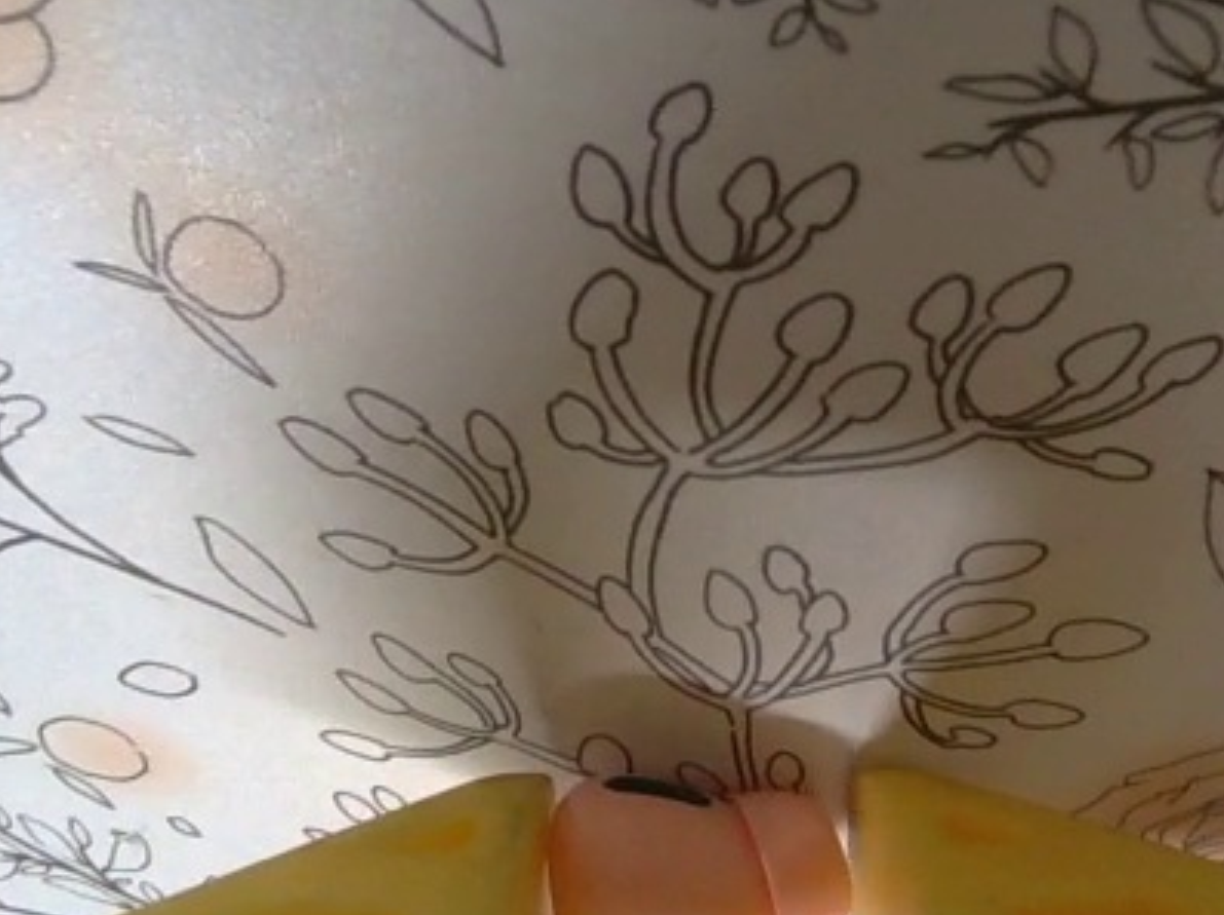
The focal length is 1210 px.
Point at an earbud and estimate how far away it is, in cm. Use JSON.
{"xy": [685, 888], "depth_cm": 8.6}
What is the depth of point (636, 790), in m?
0.090
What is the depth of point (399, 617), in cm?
8.4
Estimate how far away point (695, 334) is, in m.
0.066
